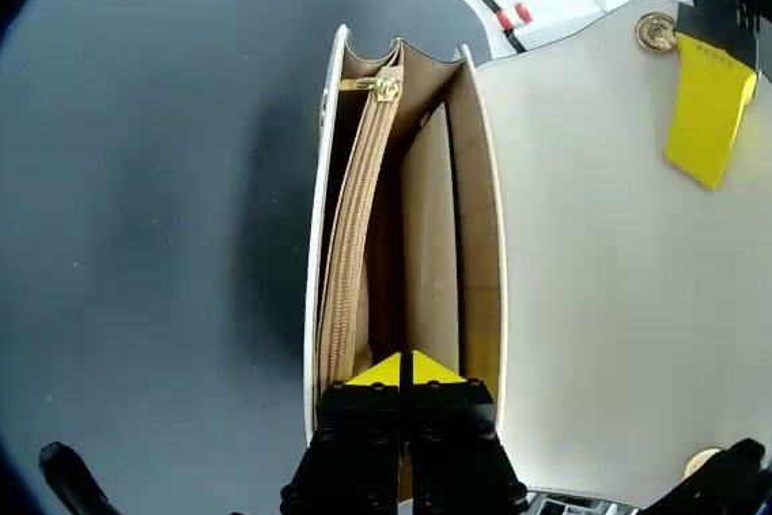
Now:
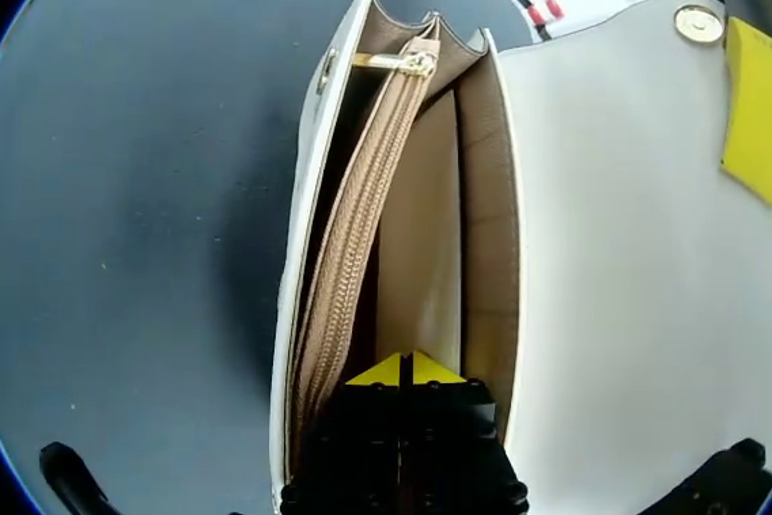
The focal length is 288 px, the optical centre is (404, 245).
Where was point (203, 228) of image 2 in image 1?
[159, 230]
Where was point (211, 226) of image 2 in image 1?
[166, 227]
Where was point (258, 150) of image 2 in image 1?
[207, 158]
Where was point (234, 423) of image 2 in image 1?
[191, 412]
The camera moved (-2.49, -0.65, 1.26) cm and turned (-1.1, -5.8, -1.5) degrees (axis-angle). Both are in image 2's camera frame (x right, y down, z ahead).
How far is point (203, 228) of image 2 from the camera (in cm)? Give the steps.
Match in image 1: (159, 230)
Lens distortion: too large to triangulate
Estimated depth ≈ 13.0 cm
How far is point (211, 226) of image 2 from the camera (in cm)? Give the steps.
Match in image 1: (166, 227)
Lens distortion: too large to triangulate
Estimated depth ≈ 13.3 cm
